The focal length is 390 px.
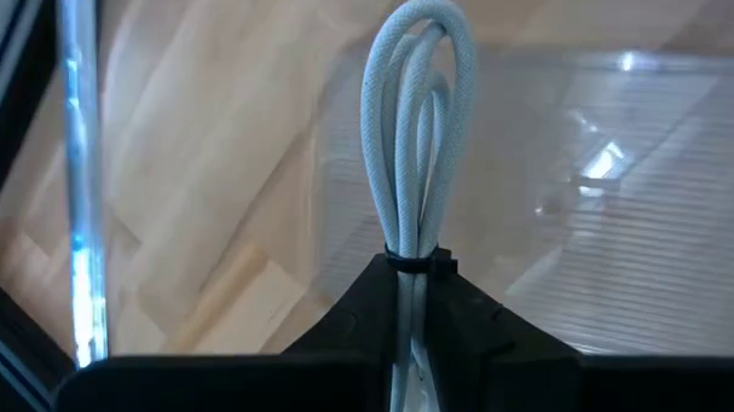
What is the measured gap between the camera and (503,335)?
0.064 meters

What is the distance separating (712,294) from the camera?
161 millimetres

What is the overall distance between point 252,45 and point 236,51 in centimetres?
1.0

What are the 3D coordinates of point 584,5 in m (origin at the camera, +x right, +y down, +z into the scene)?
(0.094, -0.087, 0.165)

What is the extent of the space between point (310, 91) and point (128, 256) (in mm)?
161

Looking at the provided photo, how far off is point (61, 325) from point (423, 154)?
29.4 centimetres

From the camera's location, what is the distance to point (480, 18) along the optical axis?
0.177 m

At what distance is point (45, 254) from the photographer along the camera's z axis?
0.265 m

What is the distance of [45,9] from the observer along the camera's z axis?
231mm

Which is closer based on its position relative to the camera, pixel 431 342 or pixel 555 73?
pixel 431 342

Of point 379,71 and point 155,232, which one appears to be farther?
point 155,232

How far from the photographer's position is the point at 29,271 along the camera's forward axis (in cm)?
26.9

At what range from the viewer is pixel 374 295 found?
8.0 cm

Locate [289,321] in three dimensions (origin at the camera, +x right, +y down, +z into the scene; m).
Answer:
(-0.045, 0.067, 0.227)

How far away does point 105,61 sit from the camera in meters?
0.233

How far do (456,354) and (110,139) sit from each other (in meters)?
0.253

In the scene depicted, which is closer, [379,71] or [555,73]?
[379,71]
